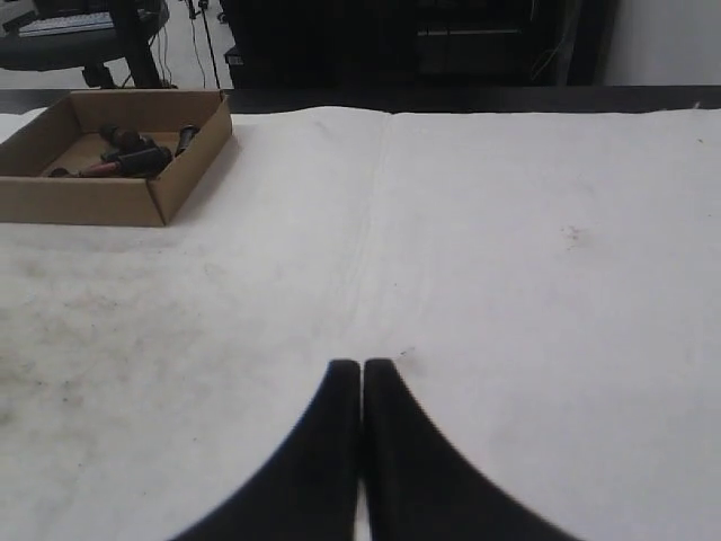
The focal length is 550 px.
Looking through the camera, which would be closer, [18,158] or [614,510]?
[614,510]

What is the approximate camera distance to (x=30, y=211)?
1.305ft

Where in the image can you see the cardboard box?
(107, 202)

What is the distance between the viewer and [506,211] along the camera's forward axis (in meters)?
0.382

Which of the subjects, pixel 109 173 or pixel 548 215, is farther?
pixel 109 173

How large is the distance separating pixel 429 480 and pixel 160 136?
19.57 inches

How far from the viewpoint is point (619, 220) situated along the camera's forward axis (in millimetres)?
366

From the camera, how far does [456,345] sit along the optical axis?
29.4cm

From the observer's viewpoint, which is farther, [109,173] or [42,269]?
[109,173]

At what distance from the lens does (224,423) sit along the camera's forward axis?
268mm

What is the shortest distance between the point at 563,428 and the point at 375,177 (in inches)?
9.23

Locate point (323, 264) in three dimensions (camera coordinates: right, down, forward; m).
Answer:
(-0.024, 0.012, 0.353)

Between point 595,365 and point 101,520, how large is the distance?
9.40 inches

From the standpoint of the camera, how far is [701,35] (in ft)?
2.652

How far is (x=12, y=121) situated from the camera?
1.769 feet

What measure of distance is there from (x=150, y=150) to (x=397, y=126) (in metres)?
0.209

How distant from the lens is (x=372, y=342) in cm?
30.1

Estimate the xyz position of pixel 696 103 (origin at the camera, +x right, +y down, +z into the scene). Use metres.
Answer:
(0.290, -0.123, 0.481)
